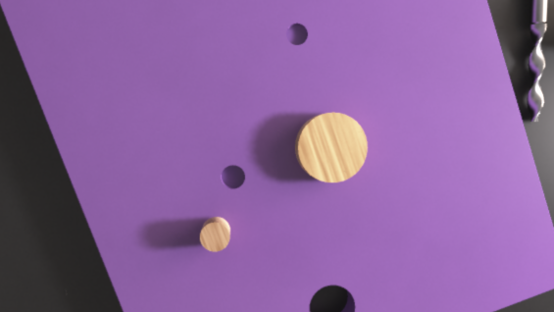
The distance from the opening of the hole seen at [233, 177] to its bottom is 0.2 inches.
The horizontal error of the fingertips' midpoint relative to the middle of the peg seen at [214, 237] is 1.3 inches.
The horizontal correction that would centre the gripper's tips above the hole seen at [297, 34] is 4.3 inches.
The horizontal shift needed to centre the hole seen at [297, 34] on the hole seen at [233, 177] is 2.7 inches.
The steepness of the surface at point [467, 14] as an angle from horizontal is 0°.
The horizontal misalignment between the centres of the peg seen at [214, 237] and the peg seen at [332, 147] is 2.5 inches.
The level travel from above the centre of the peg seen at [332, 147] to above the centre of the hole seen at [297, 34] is 2.0 inches.
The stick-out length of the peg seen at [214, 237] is 0.5 inches.
